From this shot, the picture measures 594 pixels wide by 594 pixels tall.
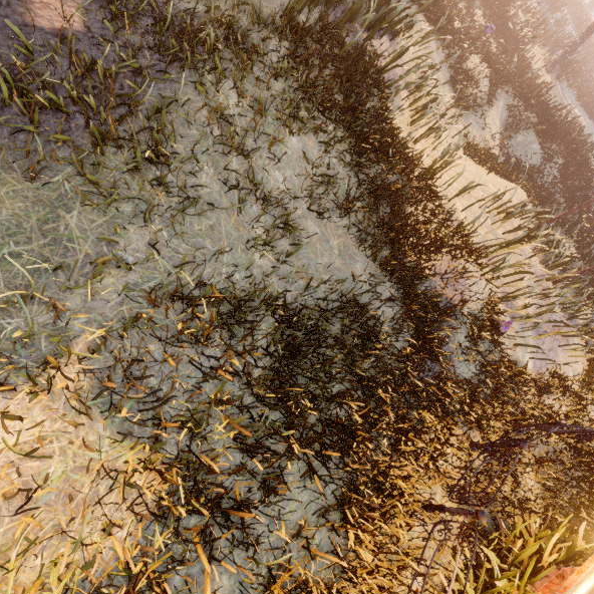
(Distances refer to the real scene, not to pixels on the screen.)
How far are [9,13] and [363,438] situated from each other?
23.0 ft

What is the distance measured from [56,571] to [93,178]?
10.8 ft

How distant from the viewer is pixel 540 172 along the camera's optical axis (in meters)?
17.0

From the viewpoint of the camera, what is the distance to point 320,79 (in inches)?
262

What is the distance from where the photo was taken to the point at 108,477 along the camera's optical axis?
268 centimetres

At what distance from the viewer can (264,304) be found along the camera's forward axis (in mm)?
4434

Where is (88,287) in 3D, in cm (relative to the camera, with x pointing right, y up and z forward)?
(-179, 8, 279)

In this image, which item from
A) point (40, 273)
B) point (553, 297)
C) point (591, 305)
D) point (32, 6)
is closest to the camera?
point (40, 273)

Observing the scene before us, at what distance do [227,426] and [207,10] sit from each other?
20.4ft

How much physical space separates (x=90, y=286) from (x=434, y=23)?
15.7m

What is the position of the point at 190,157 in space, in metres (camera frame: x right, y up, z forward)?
(-1.33, 1.74, 4.06)

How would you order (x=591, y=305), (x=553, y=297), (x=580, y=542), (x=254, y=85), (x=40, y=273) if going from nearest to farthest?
1. (x=40, y=273)
2. (x=254, y=85)
3. (x=580, y=542)
4. (x=553, y=297)
5. (x=591, y=305)

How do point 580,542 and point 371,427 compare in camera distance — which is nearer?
point 371,427

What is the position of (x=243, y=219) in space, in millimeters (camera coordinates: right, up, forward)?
(-773, 1119, 4679)

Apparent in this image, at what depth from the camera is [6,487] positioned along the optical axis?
7.54ft

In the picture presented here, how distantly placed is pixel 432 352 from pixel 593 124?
40656 mm

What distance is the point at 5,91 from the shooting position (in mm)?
3107

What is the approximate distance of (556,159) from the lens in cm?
1732

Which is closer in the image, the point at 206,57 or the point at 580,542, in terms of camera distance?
the point at 206,57

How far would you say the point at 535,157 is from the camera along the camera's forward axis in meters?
16.8

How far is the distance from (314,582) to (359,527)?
95 centimetres

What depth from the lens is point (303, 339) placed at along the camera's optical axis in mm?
4613

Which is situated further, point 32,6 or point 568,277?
point 568,277
